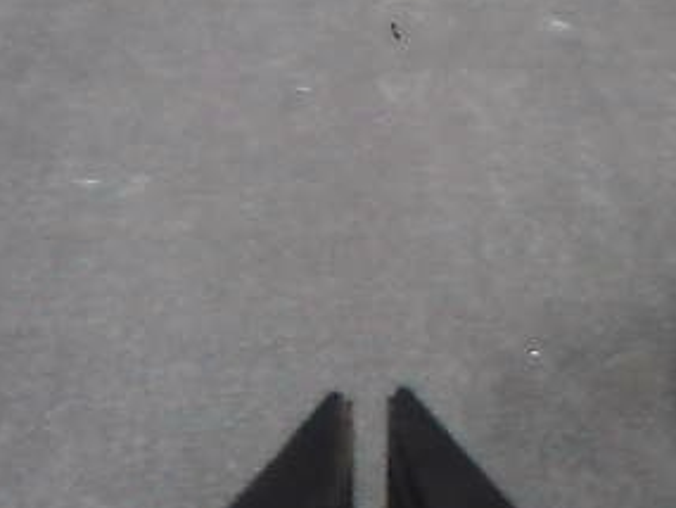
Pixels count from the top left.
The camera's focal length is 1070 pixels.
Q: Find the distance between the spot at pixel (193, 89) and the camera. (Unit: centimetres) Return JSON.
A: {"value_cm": 42.4}
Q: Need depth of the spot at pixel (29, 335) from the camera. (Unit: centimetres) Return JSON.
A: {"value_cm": 30.7}
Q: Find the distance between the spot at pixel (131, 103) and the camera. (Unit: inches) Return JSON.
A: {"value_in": 16.3}
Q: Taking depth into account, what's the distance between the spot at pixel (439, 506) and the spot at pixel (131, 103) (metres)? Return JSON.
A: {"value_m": 0.339}
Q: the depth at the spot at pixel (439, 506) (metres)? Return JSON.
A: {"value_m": 0.095}
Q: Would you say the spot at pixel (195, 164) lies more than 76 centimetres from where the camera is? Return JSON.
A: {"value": false}
